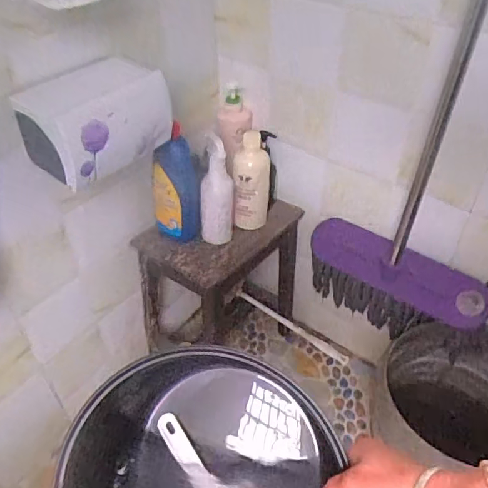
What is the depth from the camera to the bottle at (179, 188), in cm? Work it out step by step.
Opposite edges: (174, 121), (181, 241)
Real size across the line of sight ~ 24.6 cm
Size in the image = sqrt((181 - 174)**2 + (241 - 121)**2) = 120 px
Focal length ~ 480 px
Distance = focal length * real size / size in the image = 480 * 24.6 / 120 = 98.4 cm
